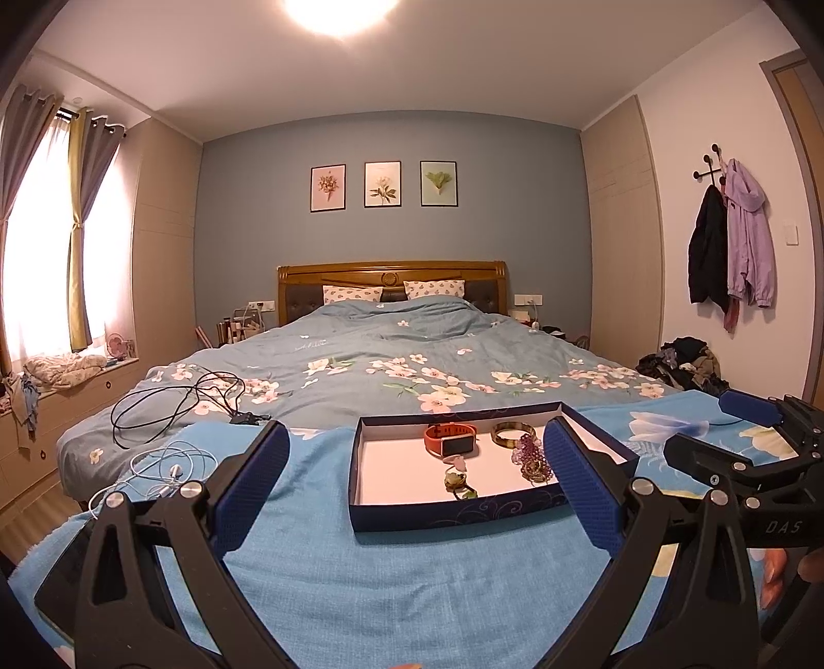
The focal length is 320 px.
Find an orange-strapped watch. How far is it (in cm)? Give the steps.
Pixel: (444, 440)
Opposite edges: (424, 442), (475, 437)
Apparent span = √((475 − 424)² + (442 − 437)²) = 51 px
Real span ≈ 6.2 cm
Depth = focal length × real span / apparent span = 320 × 6.2 / 51 = 38.9 cm
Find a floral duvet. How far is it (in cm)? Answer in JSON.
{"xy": [298, 358], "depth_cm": 106.9}
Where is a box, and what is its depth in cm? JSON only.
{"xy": [396, 481], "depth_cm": 31.0}
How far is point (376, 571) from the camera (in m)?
0.186
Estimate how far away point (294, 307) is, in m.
2.356
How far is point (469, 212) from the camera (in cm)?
239.4
